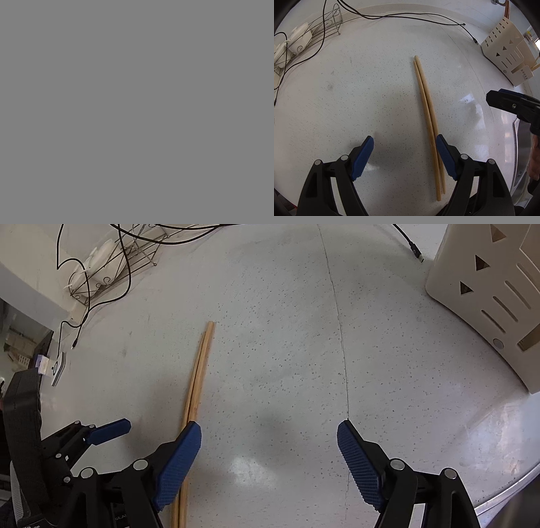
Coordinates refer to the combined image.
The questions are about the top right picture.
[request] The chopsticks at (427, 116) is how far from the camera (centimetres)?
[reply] Its depth is about 14.4 cm.
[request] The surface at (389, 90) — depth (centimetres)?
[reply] Close to 15.2 cm.
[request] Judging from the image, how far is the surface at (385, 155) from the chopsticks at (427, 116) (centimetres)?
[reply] roughly 8.2 cm
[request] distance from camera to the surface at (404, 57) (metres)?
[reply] That's 0.171 m.
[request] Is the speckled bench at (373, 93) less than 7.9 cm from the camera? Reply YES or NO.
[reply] NO
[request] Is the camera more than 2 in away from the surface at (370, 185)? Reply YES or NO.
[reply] YES
